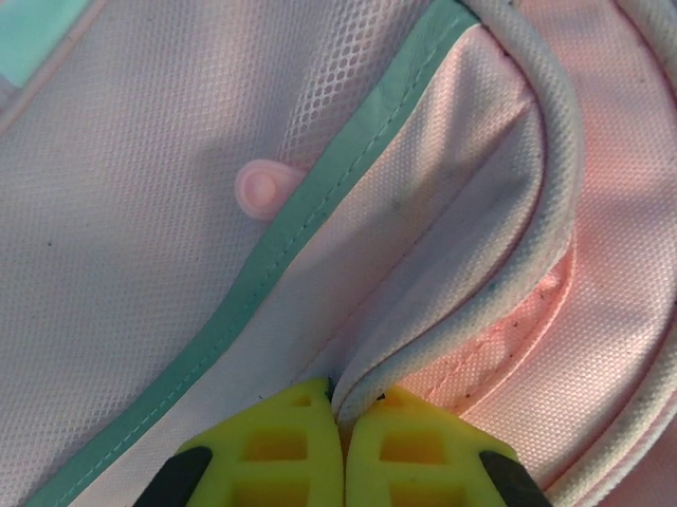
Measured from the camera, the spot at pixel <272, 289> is 10.0 cm away.
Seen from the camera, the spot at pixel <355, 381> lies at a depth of 7.5 cm.
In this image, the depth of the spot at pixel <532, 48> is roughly 7.4 cm.
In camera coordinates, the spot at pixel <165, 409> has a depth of 10.8 cm.
